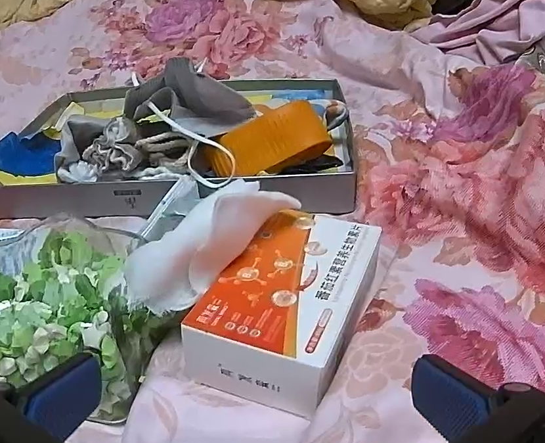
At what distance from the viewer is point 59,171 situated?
1.230 ft

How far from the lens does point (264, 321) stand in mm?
241

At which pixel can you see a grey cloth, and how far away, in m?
[196, 93], 0.355 m

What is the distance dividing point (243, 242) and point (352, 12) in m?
0.600

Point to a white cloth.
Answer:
(198, 244)

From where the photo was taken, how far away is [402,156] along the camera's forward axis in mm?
444

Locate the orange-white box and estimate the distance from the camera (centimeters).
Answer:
(284, 302), 25.4 centimeters

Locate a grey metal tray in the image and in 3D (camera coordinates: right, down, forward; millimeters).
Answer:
[67, 199], at (-174, -20, 388)

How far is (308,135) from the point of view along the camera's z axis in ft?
1.228

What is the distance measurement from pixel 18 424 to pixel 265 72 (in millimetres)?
619

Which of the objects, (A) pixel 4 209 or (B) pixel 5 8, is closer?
(A) pixel 4 209

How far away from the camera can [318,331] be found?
23.5cm

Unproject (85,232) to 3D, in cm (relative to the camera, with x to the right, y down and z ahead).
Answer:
(-12.1, 0.6, 30.0)

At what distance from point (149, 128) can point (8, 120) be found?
1.069ft

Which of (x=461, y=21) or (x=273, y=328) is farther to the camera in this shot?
(x=461, y=21)

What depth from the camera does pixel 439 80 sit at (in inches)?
19.69

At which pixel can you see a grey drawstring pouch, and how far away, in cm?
[109, 157], 37.4 cm

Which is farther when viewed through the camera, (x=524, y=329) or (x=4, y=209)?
(x=4, y=209)

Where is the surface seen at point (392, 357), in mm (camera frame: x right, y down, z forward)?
(59, 67, 228)

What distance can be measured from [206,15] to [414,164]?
1.600 ft

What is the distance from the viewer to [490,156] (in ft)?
1.133

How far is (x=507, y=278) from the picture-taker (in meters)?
0.289
